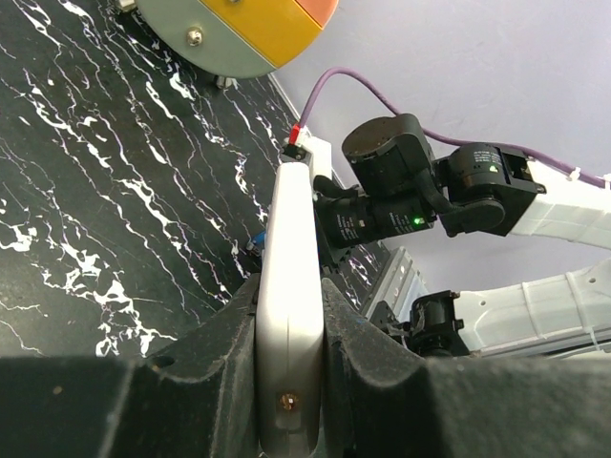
Am I right that the point at (28, 207) is closer to the camera than the remote at (289, 277), or not?
no

If I'm looking through this camera, how far away is the point at (4, 248) (metres)? Reply in plain English.
From where the picture was taken, the point at (4, 248) is about 0.306 meters away.

Does the point at (121, 102) appear deeper in the image than the point at (285, 193)?
yes

The point at (588, 351) — depth (metres)? Reply in plain English.
The picture puts the point at (588, 351) at a depth of 0.482 meters.

Where along the depth axis is the point at (224, 288), counting from the camera (metres)? Reply in plain English.
The point at (224, 288) appears at a camera distance of 0.458 meters.

Is the camera more than 0.07 meters away from the point at (593, 436)?
no

